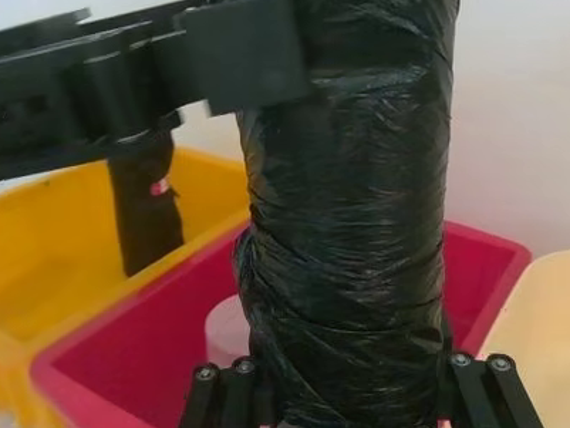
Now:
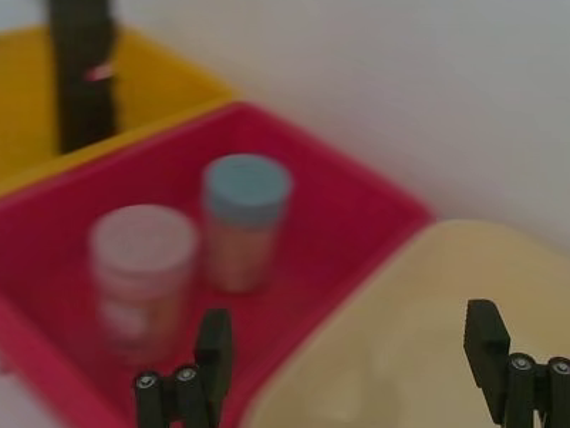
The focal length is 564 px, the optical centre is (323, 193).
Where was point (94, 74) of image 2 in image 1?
[159, 188]
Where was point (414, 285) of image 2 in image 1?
[527, 329]
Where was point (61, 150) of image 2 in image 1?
[132, 272]
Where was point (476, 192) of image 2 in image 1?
[557, 226]
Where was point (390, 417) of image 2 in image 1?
out of view
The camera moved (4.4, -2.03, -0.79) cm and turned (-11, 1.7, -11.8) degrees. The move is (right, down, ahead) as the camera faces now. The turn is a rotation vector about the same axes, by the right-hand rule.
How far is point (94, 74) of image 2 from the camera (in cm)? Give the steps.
In image 1: (159, 188)
Lens distortion: small
Without the rotation = (159, 188) rotated by (11, -1.7, 11.8) degrees = (152, 42)
Disparity in x = 152 - 94 = 58 px
Pixels from centre = 152 - 323 = -171 px
Depth = (focal length × move right - pixels from centre × move ahead) / disparity = (564 × 4.4 - (-171) × (-0.79)) / 58 = (2481.6 - 135.09) / 58 = 2346.51 / 58 = 40.5 cm
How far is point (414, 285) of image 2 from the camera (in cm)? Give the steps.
In image 1: (527, 329)
Lens distortion: small
Without the rotation = (527, 329) rotated by (11, -1.7, 11.8) degrees = (482, 253)
Disparity in x = 482 - 414 = 68 px
Pixels from centre = 482 - 323 = 159 px
Depth = (focal length × move right - pixels from centre × move ahead) / disparity = (564 × 4.4 - 159 × (-0.79)) / 68 = (2481.6 - (-125.61)) / 68 = 2607.21 / 68 = 38.3 cm
